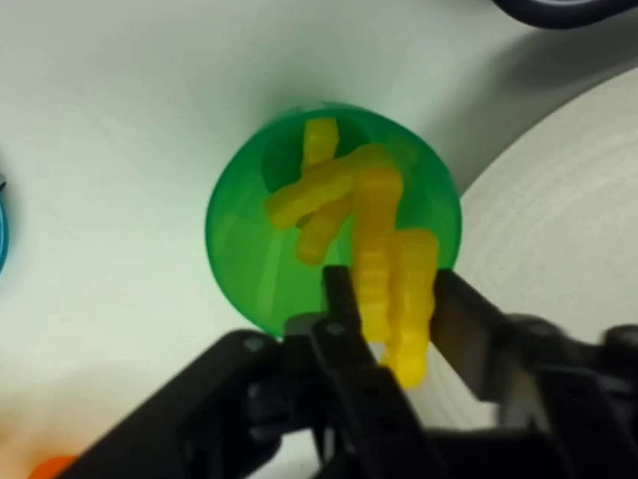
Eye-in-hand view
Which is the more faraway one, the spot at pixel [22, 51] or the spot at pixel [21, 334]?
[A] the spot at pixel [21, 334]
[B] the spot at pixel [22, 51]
[A]
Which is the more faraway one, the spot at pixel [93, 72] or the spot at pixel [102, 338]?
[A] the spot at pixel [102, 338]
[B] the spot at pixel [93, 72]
[A]
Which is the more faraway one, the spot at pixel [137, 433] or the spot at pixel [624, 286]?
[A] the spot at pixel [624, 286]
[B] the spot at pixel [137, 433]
[A]
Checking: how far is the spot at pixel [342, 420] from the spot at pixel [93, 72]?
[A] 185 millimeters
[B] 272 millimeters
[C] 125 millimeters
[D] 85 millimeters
[A]
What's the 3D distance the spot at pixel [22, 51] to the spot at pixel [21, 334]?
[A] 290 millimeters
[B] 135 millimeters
[B]
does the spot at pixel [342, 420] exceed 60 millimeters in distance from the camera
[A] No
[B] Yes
[B]
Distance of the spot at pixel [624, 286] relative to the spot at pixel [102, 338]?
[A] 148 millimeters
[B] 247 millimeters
[B]
